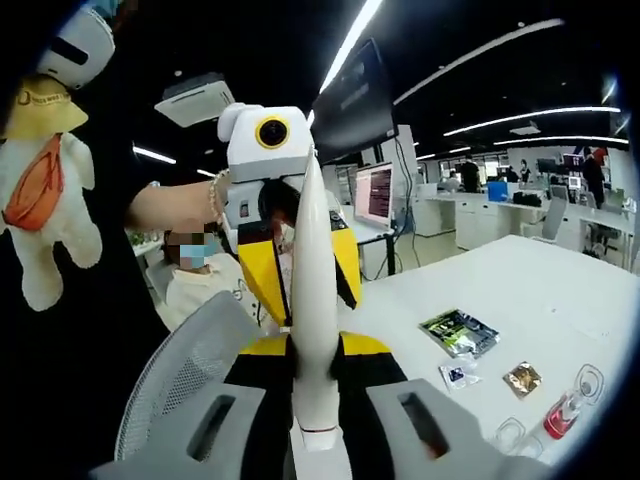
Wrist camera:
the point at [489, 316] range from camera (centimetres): 33.2
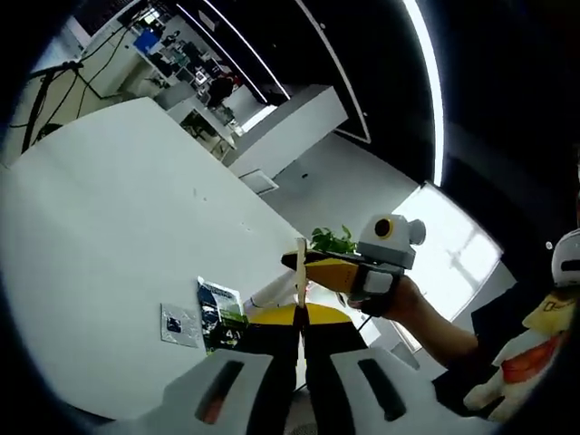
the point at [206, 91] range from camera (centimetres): 301.7
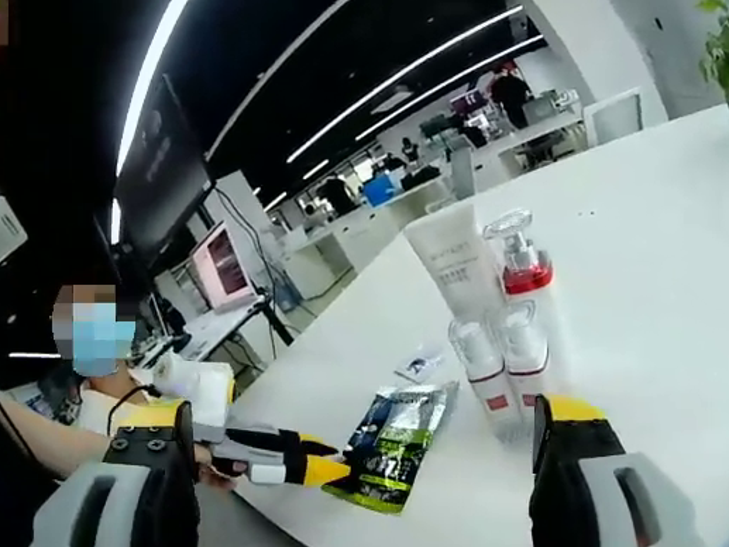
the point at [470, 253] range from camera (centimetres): 20.9
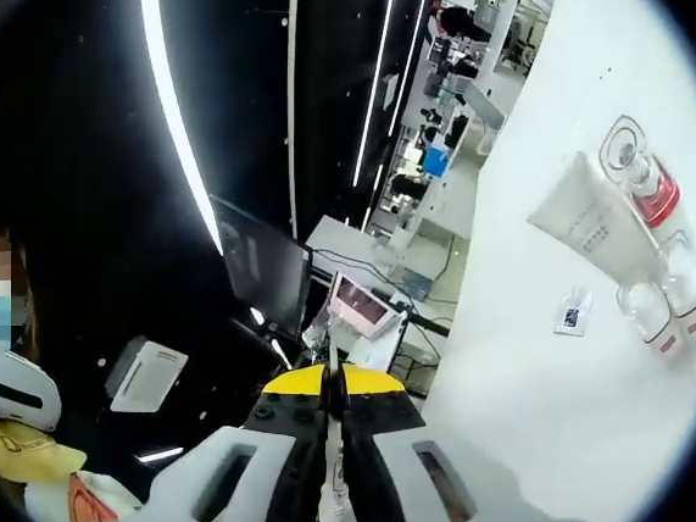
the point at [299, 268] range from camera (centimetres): 70.5
